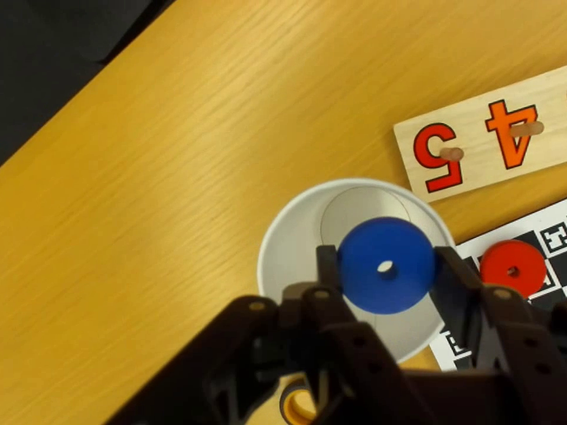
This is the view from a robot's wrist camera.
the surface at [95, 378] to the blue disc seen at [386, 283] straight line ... 12.1 in
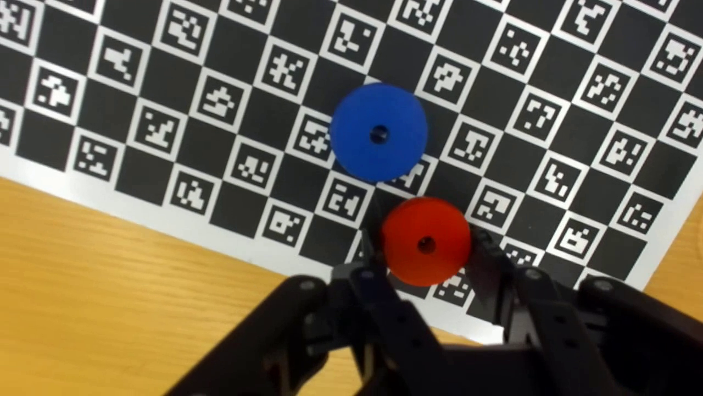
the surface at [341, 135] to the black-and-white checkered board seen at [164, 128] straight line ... 2.8 in
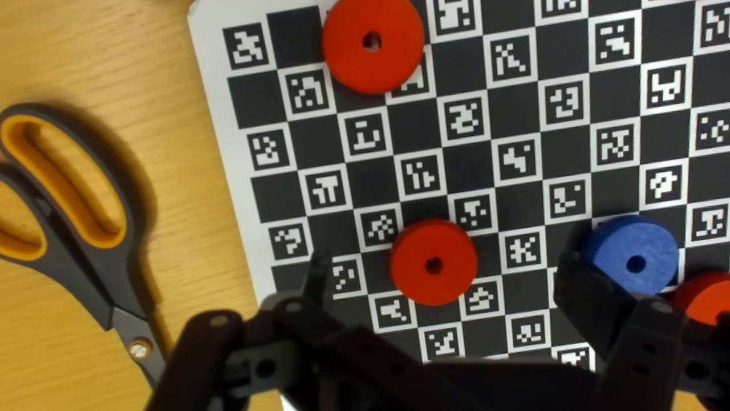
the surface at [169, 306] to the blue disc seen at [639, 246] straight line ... 8.4 in
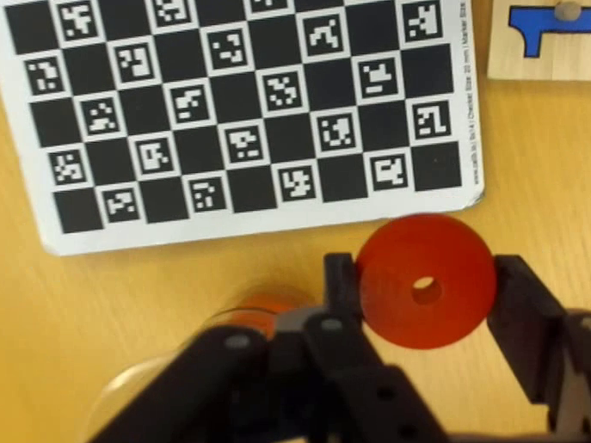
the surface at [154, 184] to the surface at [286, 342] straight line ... 6.6 in
